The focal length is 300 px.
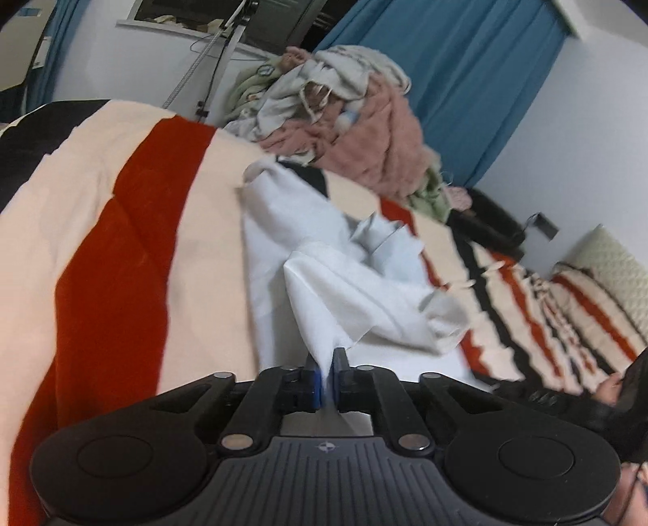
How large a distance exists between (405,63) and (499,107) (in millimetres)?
754

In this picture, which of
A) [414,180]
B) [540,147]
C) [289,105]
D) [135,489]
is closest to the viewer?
[135,489]

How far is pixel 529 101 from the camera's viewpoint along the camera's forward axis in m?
1.452

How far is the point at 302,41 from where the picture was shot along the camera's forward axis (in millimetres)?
1208

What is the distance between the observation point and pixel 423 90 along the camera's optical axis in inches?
54.64

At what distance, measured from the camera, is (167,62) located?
1.001 metres

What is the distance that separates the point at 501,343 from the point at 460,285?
0.383 feet

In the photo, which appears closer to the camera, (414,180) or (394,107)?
(394,107)

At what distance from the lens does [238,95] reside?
106.3cm

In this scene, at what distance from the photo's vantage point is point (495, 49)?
3.962 ft

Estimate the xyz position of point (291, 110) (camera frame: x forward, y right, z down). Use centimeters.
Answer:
(96.1, -12.3, -61.1)

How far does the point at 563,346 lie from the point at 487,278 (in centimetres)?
33.1

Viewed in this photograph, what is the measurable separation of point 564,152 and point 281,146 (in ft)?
5.443

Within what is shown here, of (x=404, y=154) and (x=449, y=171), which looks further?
(x=449, y=171)

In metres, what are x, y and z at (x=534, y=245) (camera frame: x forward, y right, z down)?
(1.439, 1.216, -0.200)

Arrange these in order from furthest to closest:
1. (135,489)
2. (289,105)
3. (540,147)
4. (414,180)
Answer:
(540,147), (414,180), (289,105), (135,489)

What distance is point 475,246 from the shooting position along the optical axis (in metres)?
0.638

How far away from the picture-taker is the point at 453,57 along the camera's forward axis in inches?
49.47

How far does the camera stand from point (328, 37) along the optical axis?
1076 millimetres

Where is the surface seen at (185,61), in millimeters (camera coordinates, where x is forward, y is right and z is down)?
(1029, -660, -1032)

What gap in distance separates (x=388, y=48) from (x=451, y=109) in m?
0.547

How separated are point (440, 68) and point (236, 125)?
122.6cm
